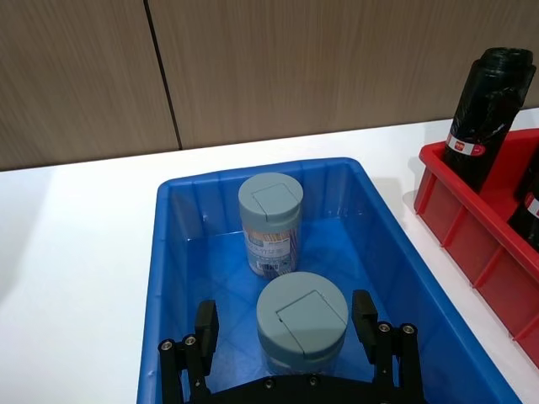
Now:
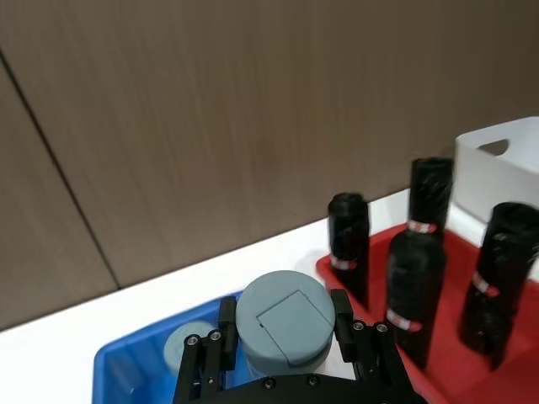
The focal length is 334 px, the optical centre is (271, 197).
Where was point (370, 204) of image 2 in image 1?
hidden
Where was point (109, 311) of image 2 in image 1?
[168, 168]
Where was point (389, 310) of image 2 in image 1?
[537, 200]
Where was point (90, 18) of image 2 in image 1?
out of view
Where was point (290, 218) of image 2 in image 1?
[379, 113]
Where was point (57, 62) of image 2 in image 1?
out of view
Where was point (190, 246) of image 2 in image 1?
[263, 119]
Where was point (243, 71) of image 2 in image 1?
out of view
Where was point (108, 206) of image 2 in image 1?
[184, 45]
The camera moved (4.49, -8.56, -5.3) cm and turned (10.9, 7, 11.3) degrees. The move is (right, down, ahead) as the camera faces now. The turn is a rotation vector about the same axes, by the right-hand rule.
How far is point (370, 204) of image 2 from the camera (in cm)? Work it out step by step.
Match in image 1: hidden, so can't triangulate
Estimated depth ≈ 61.3 cm
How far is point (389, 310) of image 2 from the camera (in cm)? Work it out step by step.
Match in image 1: (537, 200)
Lens distortion: small
Without the rotation = (537, 200) rotated by (-10.9, -7, -11.3) degrees = (479, 216)
Parallax in y = 216 − 310 = -94 px
Pixels from centre = 216 − 197 = 19 px
Depth = (focal length × move down − pixels from centre × move ahead) / parallax = (334 × (-8.56) − 19 × (-5.3)) / (-94) = (-2859.04 − (-100.7)) / (-94) = -2758.34 / (-94) = 29.3 cm
